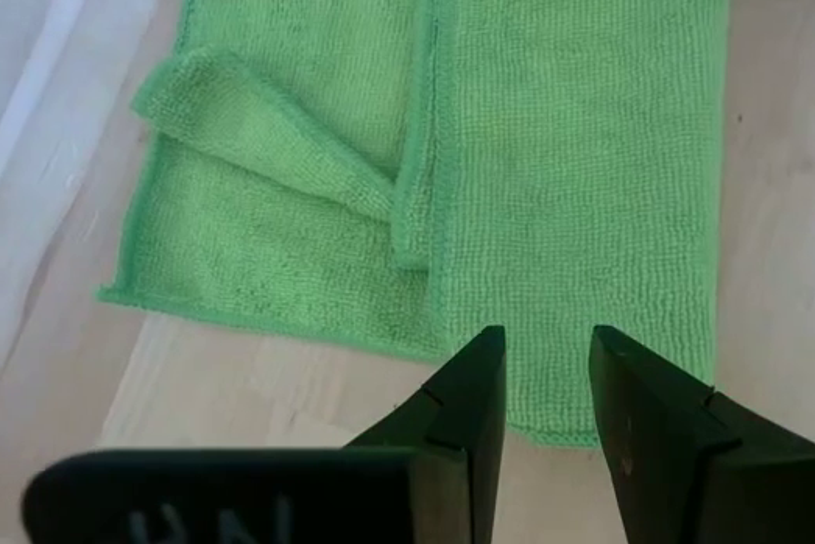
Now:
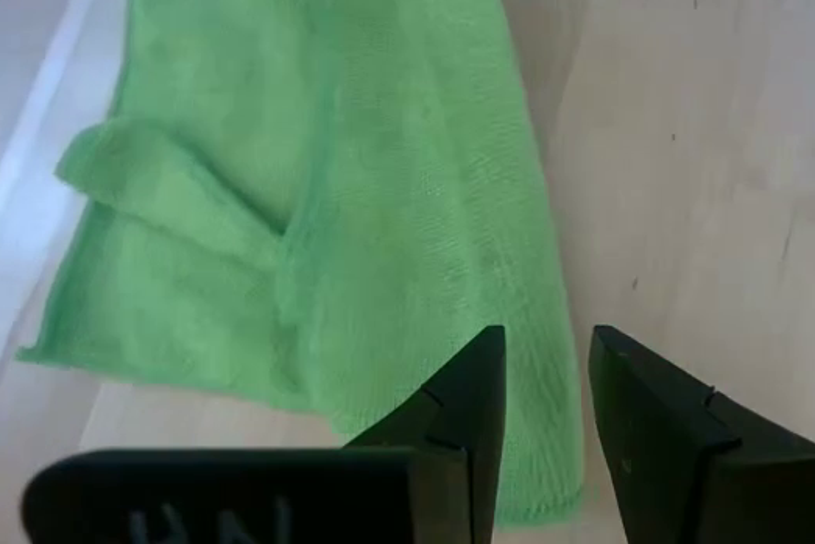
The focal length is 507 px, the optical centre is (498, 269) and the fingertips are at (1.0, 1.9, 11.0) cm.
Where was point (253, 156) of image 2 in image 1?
[344, 100]
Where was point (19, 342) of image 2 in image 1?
[92, 279]
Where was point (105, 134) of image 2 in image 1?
[187, 65]
